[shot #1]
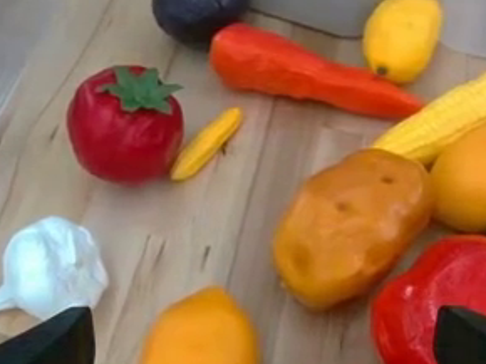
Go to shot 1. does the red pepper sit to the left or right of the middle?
Right.
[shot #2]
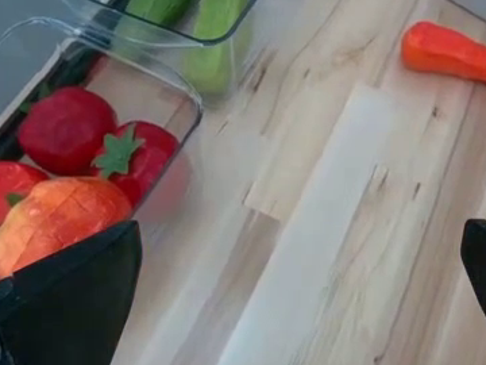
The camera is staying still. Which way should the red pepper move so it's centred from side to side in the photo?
Right.
